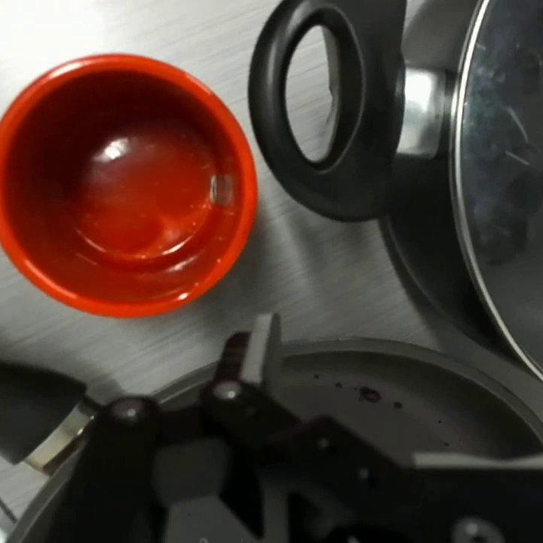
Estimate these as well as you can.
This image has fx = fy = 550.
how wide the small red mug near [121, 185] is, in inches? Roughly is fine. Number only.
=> 4
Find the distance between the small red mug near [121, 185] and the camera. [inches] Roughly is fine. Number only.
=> 10
